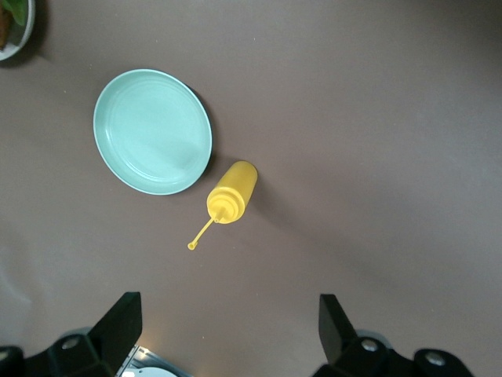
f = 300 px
Which way and how far, on each of its three axes, should the hand travel to reach the squeeze bottle at (229,198)? A rough figure will do. Write numbers in words.
Answer:
Two centimetres left, three centimetres up, twenty-one centimetres forward.
Give me the fingertip distance to the plate at (152,127). A rough figure will do. Write numbers in words.
Answer:
Forty centimetres.
